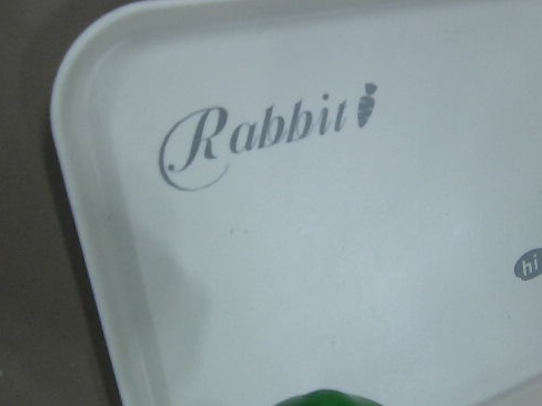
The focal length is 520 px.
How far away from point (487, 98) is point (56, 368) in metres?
0.203

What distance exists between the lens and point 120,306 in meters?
0.183

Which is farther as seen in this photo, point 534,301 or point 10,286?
point 534,301

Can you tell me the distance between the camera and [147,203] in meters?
0.182

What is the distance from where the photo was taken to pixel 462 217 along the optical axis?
0.235 m

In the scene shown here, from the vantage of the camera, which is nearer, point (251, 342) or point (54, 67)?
point (54, 67)

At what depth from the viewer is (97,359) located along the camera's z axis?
18.8 centimetres

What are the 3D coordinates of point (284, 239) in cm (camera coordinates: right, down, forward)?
(0.6, 1.4, 20.4)

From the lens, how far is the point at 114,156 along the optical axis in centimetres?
17.4

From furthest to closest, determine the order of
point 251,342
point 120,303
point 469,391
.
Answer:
point 469,391 → point 251,342 → point 120,303

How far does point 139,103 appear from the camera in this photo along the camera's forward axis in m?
0.173

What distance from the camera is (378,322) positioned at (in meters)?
0.231

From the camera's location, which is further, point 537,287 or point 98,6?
point 537,287

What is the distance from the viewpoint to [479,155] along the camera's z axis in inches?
9.05

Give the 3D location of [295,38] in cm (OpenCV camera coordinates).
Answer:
(0.9, -6.0, 18.7)

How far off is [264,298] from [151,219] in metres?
0.056

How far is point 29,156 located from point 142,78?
4.3cm

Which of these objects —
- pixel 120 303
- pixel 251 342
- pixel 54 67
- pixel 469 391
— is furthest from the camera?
pixel 469 391

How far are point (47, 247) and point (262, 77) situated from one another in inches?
3.69

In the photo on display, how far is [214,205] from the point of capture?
7.50 inches

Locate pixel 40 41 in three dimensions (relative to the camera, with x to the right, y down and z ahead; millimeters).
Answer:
(-70, -49, 159)

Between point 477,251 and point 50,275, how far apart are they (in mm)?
184

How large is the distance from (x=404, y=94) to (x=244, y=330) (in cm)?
11.5
